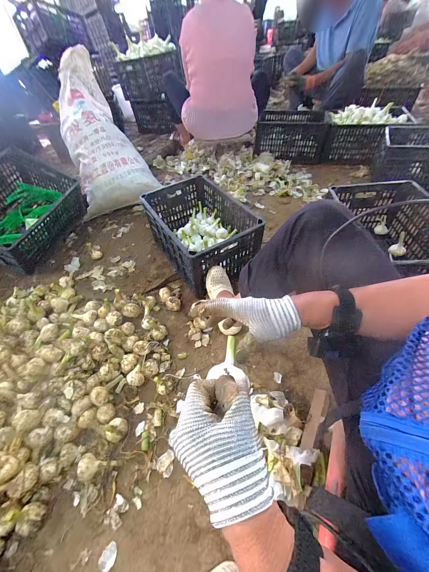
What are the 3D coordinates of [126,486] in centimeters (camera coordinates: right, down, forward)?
(-20.0, 45.3, 49.8)

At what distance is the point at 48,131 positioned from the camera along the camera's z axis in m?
1.48

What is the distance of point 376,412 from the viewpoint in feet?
0.69

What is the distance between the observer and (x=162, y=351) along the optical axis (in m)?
0.70

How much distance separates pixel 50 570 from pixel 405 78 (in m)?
2.83

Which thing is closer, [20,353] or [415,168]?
[20,353]

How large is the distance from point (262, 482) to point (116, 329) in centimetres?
63.3

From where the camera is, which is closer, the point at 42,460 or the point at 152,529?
the point at 152,529

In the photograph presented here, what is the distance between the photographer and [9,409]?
55.9 cm

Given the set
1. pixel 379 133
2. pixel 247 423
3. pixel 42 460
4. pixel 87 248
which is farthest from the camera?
pixel 379 133

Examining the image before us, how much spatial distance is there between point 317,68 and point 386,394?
1981 mm

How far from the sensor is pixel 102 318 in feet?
2.41

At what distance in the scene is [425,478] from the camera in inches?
6.48

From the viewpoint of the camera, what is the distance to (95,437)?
577mm

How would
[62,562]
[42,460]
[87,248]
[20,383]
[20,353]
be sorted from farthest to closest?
[87,248] → [20,353] → [20,383] → [42,460] → [62,562]

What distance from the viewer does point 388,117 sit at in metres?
1.20

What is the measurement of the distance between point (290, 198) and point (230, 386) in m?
1.20

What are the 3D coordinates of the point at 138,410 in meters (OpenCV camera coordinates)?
(-0.209, 0.340, 0.602)

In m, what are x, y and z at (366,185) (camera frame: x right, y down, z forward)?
(0.549, -0.363, 0.796)

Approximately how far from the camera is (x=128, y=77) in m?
1.49

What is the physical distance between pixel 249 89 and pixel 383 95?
96.7 cm

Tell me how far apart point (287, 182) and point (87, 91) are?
1141 mm

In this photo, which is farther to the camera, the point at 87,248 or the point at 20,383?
the point at 87,248
